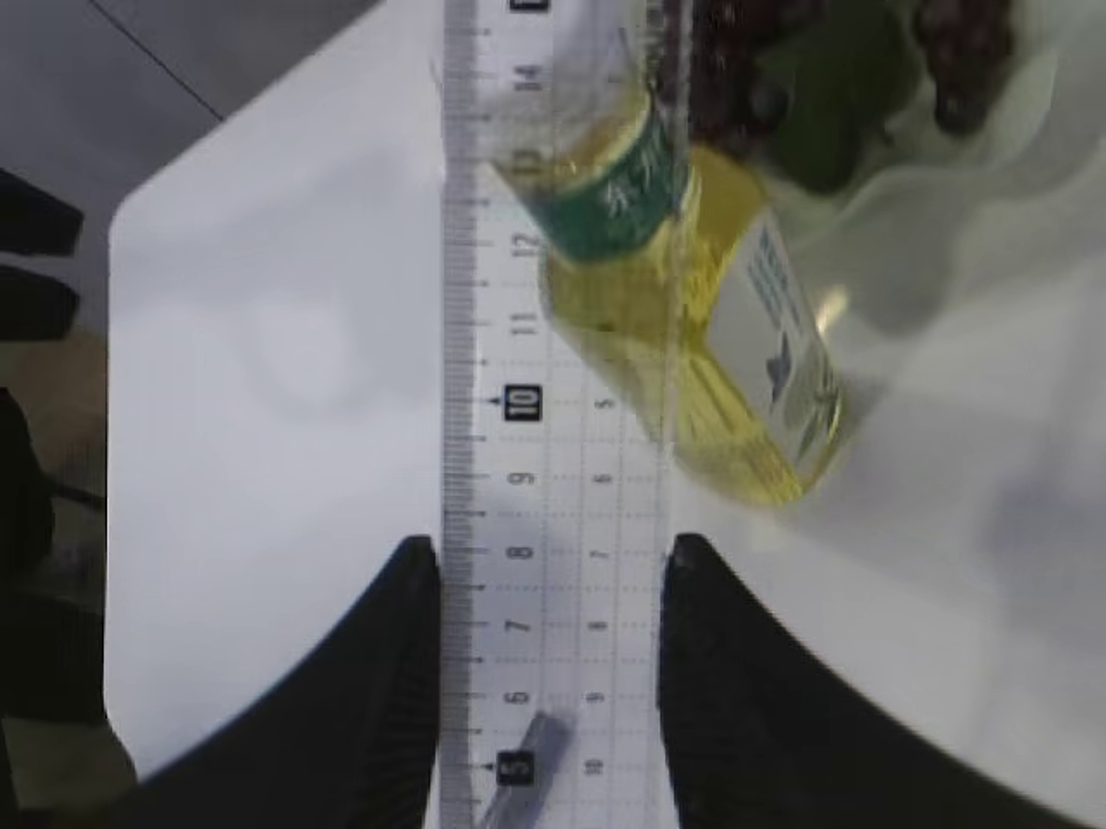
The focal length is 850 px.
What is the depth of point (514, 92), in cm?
10.4
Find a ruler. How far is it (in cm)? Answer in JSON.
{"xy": [555, 525], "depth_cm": 10.9}
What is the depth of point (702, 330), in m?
0.227
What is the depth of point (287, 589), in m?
0.421
